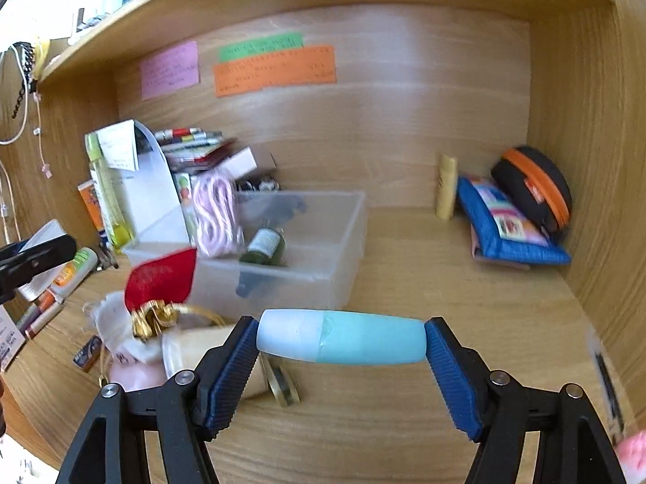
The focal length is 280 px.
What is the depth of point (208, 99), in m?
0.395
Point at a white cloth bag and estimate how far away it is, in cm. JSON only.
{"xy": [112, 318], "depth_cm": 17.8}
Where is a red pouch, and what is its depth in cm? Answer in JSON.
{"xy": [162, 277], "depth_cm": 18.7}
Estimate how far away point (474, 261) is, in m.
0.326
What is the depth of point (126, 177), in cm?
35.6
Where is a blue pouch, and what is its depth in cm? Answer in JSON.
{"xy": [503, 227], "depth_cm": 27.6}
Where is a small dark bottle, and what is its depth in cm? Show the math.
Position in the image: (266, 245)
Edge pixels: (249, 242), (280, 254)
Apparent span = √((280 − 249)² + (254 − 242)²) = 33 px
True span ≈ 3.7 cm
Depth = focal length × true span ÷ apparent span = 280 × 3.7 ÷ 33 = 31.4 cm
